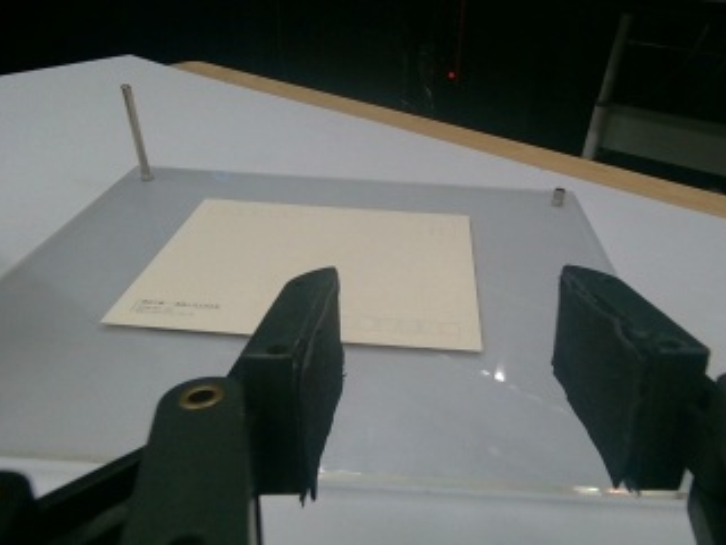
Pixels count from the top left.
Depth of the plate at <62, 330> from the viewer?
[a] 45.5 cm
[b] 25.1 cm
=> b
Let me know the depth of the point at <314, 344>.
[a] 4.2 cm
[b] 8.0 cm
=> b
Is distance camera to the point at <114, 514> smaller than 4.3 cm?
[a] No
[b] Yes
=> a
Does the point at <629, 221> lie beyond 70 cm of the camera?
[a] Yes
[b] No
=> b
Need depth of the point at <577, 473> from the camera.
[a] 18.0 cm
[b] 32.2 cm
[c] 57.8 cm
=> a
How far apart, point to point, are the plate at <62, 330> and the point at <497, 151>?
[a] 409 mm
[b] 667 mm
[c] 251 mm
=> a
